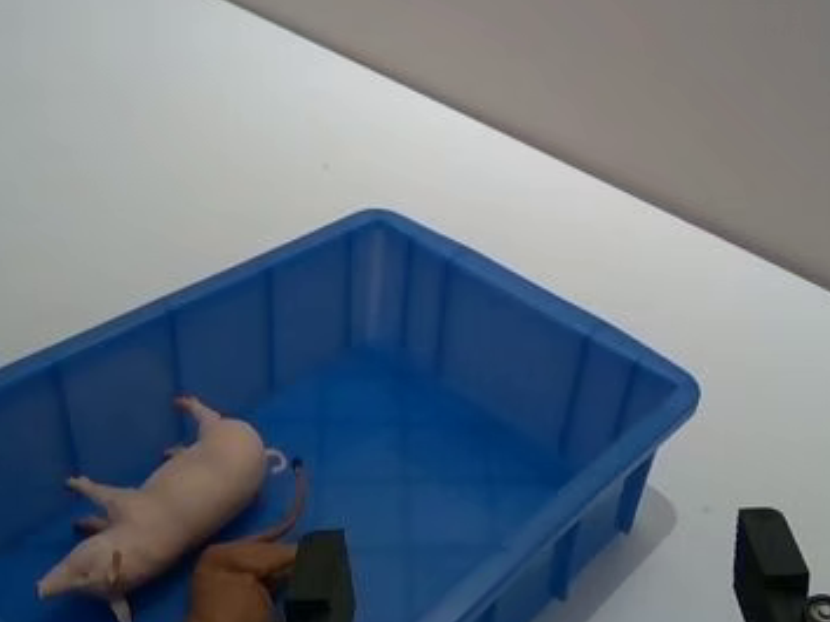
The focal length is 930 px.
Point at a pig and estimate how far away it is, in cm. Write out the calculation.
Location: (205, 484)
Opposite edges: (59, 595), (230, 418)
Apparent span = √((230 − 59)² + (595 − 418)²) = 246 px
True span ≈ 8.6 cm
Depth = focal length × true span ÷ apparent span = 930 × 8.6 ÷ 246 = 32.5 cm
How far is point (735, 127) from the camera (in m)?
0.580
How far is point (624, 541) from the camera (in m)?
0.379
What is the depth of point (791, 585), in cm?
15.7
